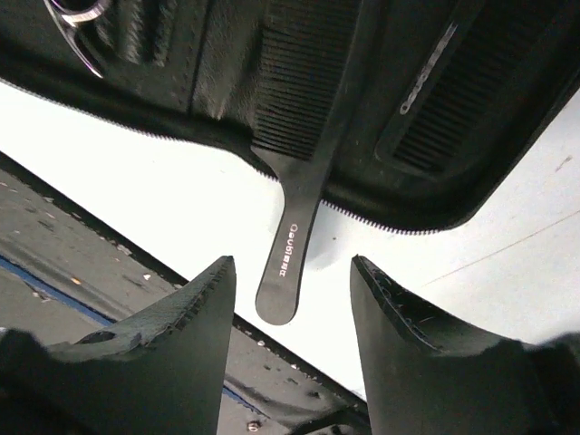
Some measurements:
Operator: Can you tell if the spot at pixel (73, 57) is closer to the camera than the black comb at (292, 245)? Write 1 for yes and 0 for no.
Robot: 1
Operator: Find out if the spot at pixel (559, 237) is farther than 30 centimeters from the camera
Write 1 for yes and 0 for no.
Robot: 0
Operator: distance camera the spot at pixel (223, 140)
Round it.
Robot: 15 centimeters
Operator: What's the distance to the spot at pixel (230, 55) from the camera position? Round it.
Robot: 14 centimeters
